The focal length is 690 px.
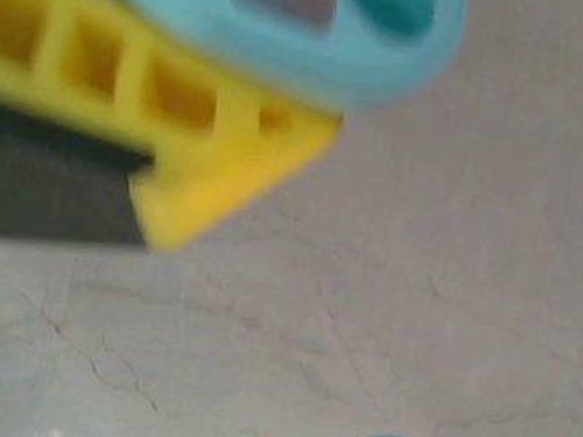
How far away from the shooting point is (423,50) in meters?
0.109

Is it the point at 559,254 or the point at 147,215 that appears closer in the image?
the point at 147,215

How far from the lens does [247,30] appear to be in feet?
0.334

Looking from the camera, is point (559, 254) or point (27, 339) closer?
point (559, 254)

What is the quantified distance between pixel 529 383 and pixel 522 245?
2.00 inches

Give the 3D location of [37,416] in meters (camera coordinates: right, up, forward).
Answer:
(-0.097, -0.077, 0.277)

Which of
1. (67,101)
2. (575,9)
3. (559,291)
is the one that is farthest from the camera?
(575,9)

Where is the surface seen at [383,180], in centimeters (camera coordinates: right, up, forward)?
(3.6, 1.5, 26.8)

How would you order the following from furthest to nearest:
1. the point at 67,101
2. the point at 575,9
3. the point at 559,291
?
1. the point at 575,9
2. the point at 559,291
3. the point at 67,101

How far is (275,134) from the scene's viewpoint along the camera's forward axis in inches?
4.26

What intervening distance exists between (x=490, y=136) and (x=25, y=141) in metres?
0.205

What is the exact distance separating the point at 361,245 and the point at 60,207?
0.544 ft

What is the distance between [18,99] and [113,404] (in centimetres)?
20.2

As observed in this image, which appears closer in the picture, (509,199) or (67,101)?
(67,101)

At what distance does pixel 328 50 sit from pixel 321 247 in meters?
0.168

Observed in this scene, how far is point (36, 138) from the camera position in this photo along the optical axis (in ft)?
0.303

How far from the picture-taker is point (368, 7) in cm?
11.1

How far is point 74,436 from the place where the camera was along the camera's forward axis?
0.272 metres

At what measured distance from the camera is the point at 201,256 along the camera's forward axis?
277 millimetres

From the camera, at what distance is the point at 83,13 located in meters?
0.098

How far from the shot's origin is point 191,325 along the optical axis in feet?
0.892

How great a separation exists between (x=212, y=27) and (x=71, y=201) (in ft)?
0.110

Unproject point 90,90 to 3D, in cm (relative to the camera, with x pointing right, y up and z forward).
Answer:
(-2.8, 1.8, 10.3)
